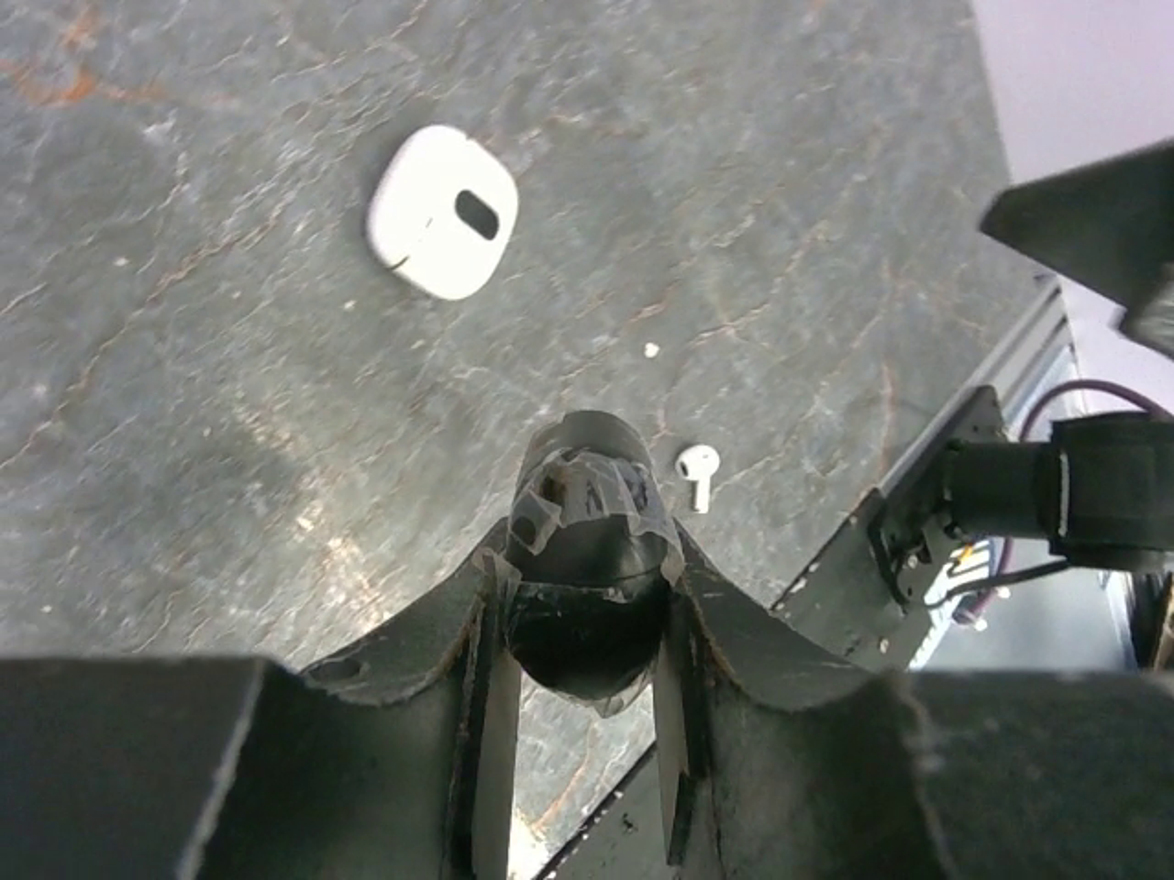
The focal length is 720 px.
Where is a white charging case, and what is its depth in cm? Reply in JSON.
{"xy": [443, 215], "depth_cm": 22.8}
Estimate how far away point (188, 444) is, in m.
0.201
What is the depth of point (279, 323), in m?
0.218
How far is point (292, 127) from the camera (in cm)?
22.2
